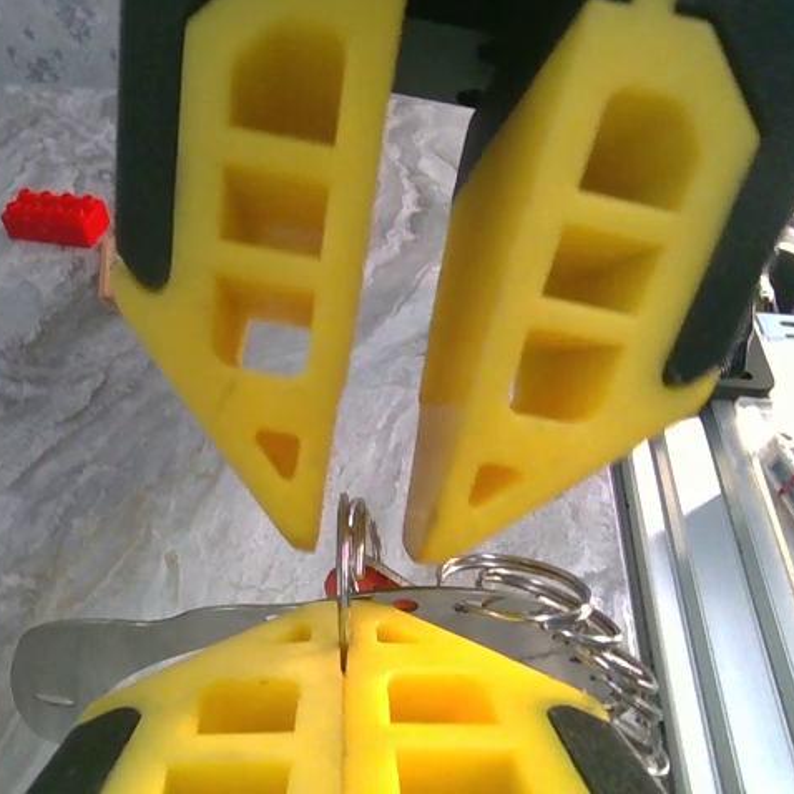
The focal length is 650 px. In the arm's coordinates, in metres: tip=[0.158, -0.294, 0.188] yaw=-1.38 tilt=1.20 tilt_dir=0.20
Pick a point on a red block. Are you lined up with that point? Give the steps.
Red block: at (65, 220)
Where the gripper would land, going straight down: (339, 641)
Offset right in the picture ≈ -0.188 m
Offset up in the picture ≈ 0.344 m
Picture right, in the arm's axes = (cos(yaw), sin(yaw)) = (cos(-1.38), sin(-1.38)) = (0.190, -0.982)
Picture up, in the arm's axes = (-sin(yaw), cos(yaw)) = (0.982, 0.190)
Move = offset right × picture right + offset up × picture up = -0.188 × (0.190, -0.982) + 0.344 × (0.982, 0.190) = (0.302, 0.250) m
New position = tip + move = (0.158, -0.294) + (0.302, 0.250) = (0.460, -0.044) m
Distance to move = √(0.302² + 0.250²) = 0.392 m
Lined up (within 0.02 m)? 0.392 ≥ 0.02, so no
